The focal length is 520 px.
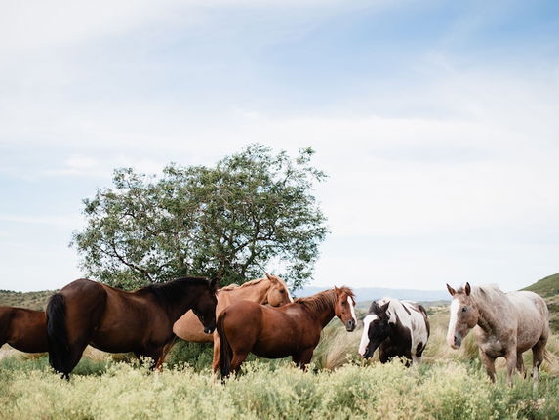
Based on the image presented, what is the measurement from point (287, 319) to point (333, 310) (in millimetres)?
1229

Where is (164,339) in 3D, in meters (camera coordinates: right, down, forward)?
(-2.29, 2.58, 10.39)

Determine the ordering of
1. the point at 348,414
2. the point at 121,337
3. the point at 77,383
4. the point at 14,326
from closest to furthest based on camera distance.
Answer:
the point at 348,414
the point at 77,383
the point at 121,337
the point at 14,326

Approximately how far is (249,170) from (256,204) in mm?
1733

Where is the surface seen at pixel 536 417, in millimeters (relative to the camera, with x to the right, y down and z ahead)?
(3472, 2807, 6879)

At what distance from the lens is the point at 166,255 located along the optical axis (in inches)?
751

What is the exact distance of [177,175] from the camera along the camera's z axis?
21.0 meters

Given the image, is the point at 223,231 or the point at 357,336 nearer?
the point at 357,336

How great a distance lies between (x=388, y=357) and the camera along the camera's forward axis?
34.5 ft

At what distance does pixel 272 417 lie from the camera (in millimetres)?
6327

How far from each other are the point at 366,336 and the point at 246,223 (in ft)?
33.0

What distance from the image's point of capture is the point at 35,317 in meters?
11.9

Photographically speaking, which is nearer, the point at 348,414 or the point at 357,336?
the point at 348,414

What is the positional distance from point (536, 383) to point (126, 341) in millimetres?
7260

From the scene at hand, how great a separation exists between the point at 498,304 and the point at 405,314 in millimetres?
2101

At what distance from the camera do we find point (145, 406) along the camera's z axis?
652cm

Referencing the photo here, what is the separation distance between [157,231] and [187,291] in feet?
31.7

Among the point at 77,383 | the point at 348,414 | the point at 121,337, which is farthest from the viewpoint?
the point at 121,337

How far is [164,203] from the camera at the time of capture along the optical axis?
19432mm

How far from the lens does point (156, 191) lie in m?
20.9

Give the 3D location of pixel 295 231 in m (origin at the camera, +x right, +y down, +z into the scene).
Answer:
(0.58, 0.82, 19.24)

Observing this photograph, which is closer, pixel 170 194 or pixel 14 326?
pixel 14 326

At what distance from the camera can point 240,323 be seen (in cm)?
897
